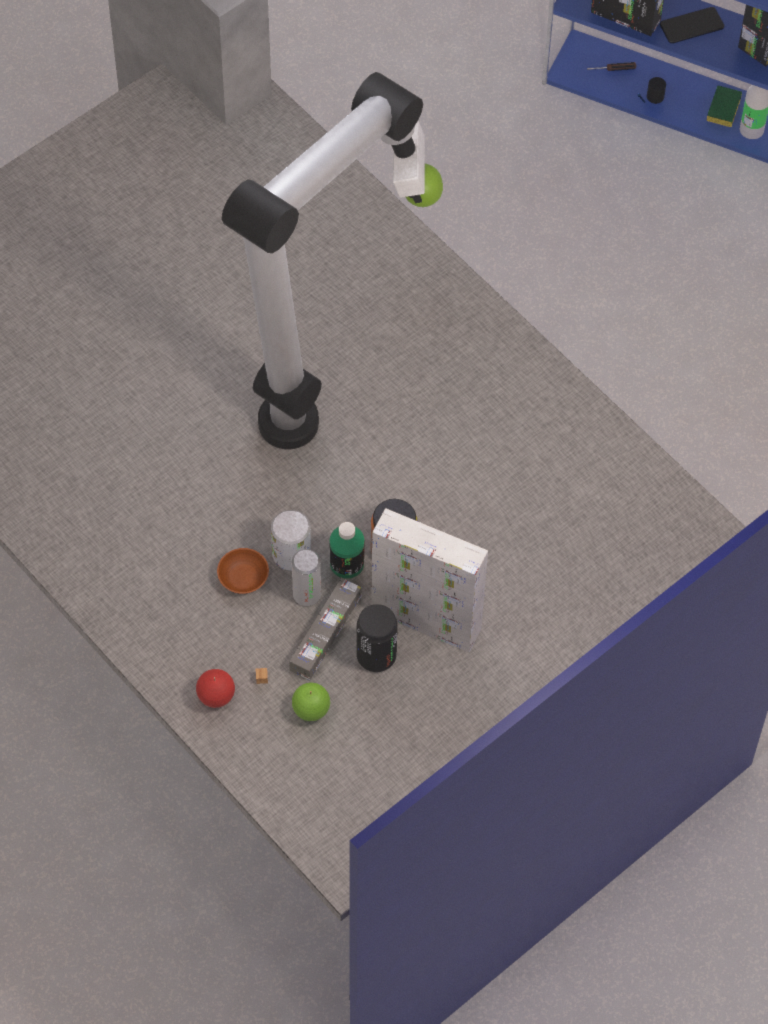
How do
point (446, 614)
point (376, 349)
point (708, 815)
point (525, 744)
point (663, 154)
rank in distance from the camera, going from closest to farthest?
point (525, 744)
point (446, 614)
point (376, 349)
point (708, 815)
point (663, 154)

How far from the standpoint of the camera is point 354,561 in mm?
5188

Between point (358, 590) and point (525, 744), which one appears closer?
point (525, 744)

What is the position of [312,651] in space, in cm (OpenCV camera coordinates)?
(-13.2, 25.7, 511.9)

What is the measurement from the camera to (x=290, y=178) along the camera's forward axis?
4780 mm

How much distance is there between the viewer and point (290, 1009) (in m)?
5.701

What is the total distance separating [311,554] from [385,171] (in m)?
1.890

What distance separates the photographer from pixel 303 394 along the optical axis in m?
5.242

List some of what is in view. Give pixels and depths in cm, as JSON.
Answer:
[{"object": "jar", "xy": [376, 638], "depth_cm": 502.5}, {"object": "box", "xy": [325, 629], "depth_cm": 514.2}]

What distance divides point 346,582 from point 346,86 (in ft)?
6.811

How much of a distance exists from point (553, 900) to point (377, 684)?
2.519 feet

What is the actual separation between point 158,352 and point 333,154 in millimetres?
782

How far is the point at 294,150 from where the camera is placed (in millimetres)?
5739

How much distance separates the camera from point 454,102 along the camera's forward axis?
22.544 ft

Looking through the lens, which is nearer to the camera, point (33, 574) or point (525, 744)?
point (525, 744)

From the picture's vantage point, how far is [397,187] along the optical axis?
16.911 feet

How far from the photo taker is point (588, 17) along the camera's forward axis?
6648mm

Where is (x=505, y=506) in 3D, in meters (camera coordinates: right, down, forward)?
(0.233, -0.011, 5.322)
